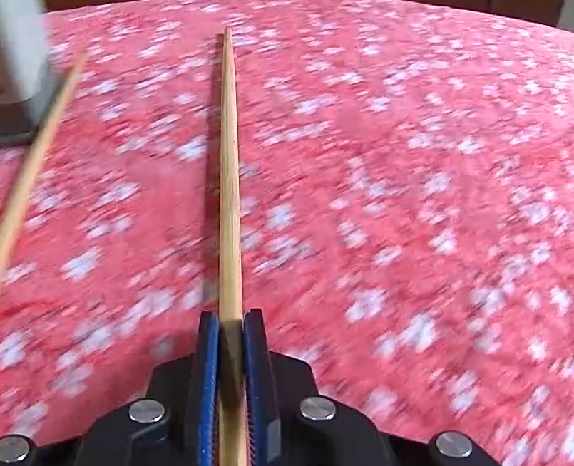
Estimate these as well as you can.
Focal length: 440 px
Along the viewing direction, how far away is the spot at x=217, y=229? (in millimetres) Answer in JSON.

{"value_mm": 153}

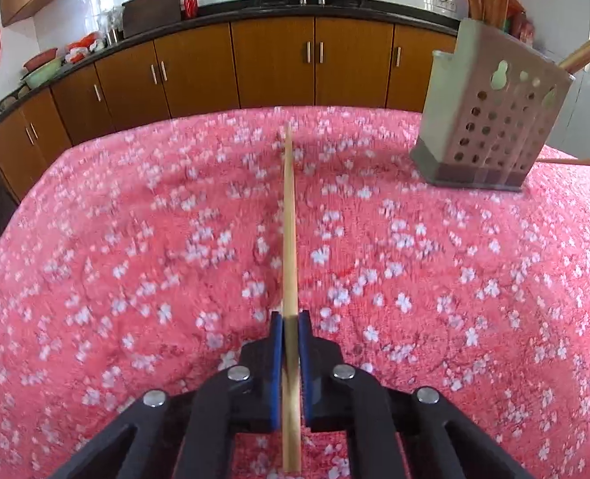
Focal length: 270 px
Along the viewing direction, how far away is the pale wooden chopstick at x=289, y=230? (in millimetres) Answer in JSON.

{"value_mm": 157}

